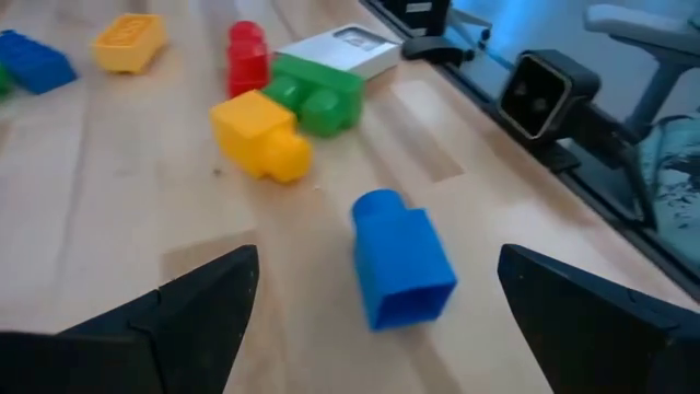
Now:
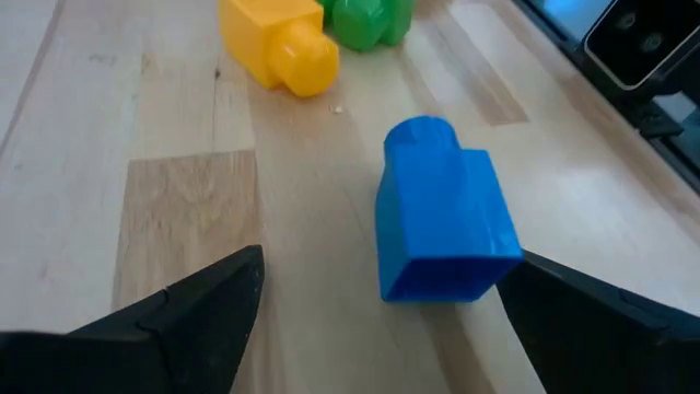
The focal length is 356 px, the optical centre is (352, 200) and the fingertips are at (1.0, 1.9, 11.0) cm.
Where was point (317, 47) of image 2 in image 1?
[294, 147]
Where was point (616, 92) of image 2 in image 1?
[526, 140]
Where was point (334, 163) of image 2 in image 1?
[318, 231]
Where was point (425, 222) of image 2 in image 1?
[388, 269]
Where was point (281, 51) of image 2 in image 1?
[266, 153]
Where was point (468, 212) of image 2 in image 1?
[418, 255]
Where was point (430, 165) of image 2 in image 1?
[387, 228]
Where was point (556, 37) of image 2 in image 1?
[480, 101]
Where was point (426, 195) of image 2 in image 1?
[386, 249]
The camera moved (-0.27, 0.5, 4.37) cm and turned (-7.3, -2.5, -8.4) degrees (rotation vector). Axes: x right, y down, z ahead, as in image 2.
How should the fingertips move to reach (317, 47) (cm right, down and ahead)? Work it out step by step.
Same point in image 1: (294, 147)
Lens distortion: small
Without the rotation = (294, 147) rotated by (7.3, 2.5, 8.4) degrees = (320, 93)
Disparity in y = 93 - 47 = 46 px
Pixels from centre = 93 - 200 = -107 px
Depth = (focal length · move down - pixels from centre · move ahead) / disparity = (356 · 0.5 - (-107) · 4.37) / 46 = (178 - (-467.59)) / 46 = 645.59 / 46 = 14.0 cm
Right of the camera = (x - centre x) · depth / focal length = (317 - 352) · 14.0 / 356 = -1.4 cm
Down from the camera = (y - centre y) · depth / focal length = (47 - 200) · 14.0 / 356 = -6.0 cm
Offset = (right, down, depth) - fingertips = (-1.4, -6.0, 14.0) - (1.0, 1.9, 11.0) = (-2.4, -7.9, 3.0) cm
Between the fingers? no
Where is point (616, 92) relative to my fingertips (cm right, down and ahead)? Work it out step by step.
Same point in image 1: (526, 140)
Lens distortion: small
Without the rotation = (526, 140) rotated by (7.3, 2.5, 8.4) degrees = (561, 119)
Disparity in x = 561 - 616 = -55 px
Pixels from centre = 561 - 352 = 209 px
Depth = (focal length · move right - pixels from centre · move ahead) / disparity = (356 · (-0.27) - 209 · 4.37) / (-55) = (-96.12 - 913.33) / (-55) = -1009.45 / (-55) = 18.4 cm
Right of the camera ≈ 13.9 cm
Down from the camera ≈ -5.7 cm
Offset = (right, down, depth) - fingertips = (13.9, -5.7, 18.4) - (1.0, 1.9, 11.0) = (12.9, -7.6, 7.4) cm
Between the fingers? no
